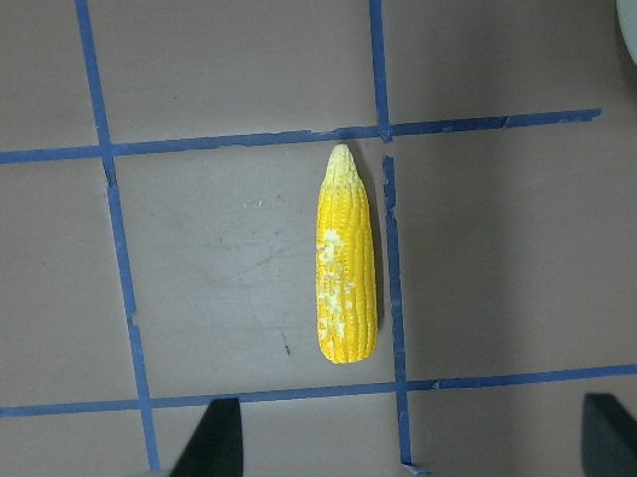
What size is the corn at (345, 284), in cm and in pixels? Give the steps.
Real size ≈ 18.5 cm
Endpoints: (341, 145), (348, 361)
Size in pixels = √((348 - 341)² + (361 - 145)²) = 216 px
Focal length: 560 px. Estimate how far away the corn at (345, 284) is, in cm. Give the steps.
Distance = focal length · real size / size in pixels = 560 · 18.5 / 216 = 48.0 cm
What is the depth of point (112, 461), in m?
0.54
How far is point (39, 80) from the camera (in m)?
0.47
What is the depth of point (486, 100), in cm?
47.5
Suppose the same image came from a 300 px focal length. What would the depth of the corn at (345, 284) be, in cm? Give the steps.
Distance = focal length · real size / size in pixels = 300 · 18.5 / 216 = 25.7 cm
